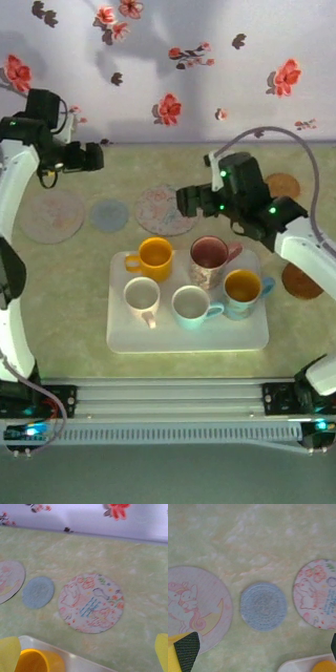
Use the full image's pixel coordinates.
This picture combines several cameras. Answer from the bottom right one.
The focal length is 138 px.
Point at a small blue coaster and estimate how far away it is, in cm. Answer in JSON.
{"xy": [263, 605], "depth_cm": 30.4}
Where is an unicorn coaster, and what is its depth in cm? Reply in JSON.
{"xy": [185, 605], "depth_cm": 27.5}
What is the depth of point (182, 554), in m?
0.280
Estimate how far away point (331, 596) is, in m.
0.342
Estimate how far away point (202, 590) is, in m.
0.283
